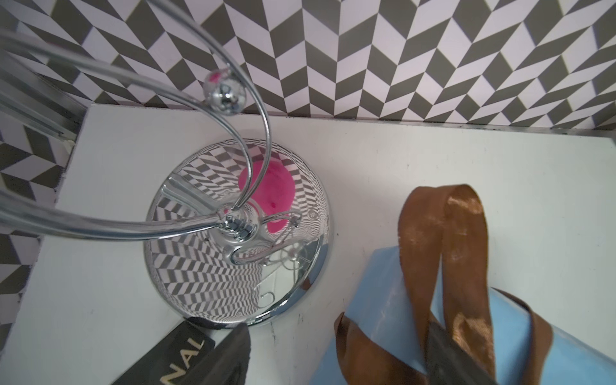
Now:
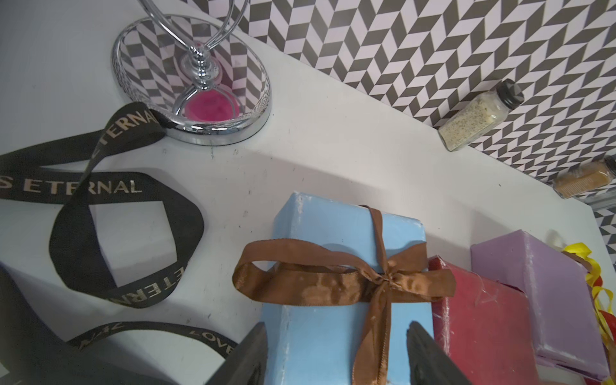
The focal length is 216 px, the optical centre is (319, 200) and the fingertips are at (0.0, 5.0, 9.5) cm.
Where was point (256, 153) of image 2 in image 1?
[325, 309]
